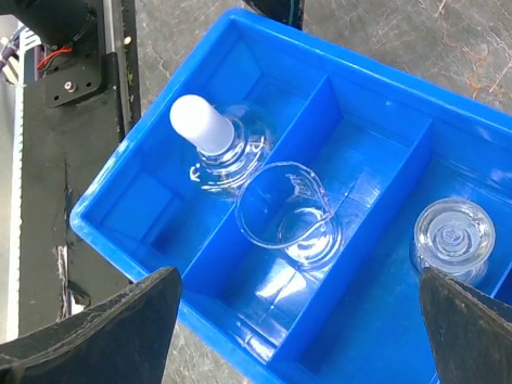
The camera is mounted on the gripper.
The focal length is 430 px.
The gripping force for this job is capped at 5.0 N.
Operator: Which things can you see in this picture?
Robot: Blue divided tray, three clear vessels, white stopper, dark gripper fingers
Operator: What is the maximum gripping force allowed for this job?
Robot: The gripping force must not go above 5.0 N.
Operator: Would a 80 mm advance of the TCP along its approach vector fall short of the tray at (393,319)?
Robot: no
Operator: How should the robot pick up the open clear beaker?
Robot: Gently, keeping it upright, with light pressure
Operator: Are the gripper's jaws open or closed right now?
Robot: The gripper is open, with its two dark fingers spread wide apart.
